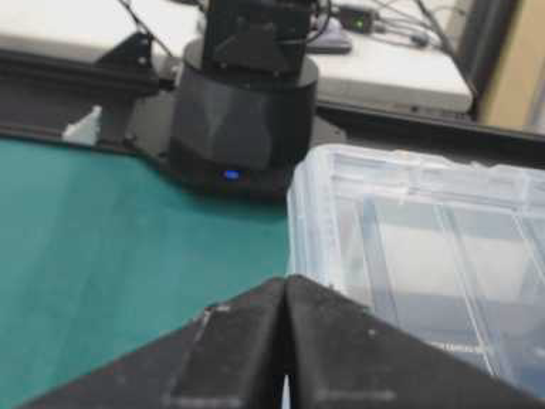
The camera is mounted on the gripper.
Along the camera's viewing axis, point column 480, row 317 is forty-eight centimetres out.
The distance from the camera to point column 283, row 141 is seventy-six centimetres.
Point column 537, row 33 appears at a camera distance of two hundred forty-one centimetres.
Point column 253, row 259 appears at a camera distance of seventy-one centimetres.
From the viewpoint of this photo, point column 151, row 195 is seventy-seven centimetres away.
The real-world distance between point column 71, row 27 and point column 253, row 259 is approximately fifty-two centimetres.
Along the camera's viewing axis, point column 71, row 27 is one hundred eleven centimetres out.
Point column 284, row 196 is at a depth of seventy-seven centimetres.
